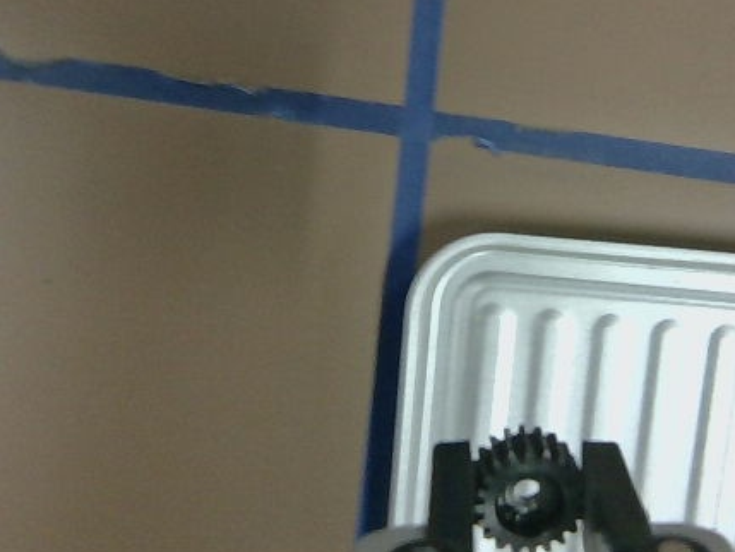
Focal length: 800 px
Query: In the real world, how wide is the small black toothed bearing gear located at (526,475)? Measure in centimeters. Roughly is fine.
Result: 2 cm
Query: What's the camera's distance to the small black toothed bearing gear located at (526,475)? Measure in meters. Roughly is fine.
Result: 0.14 m
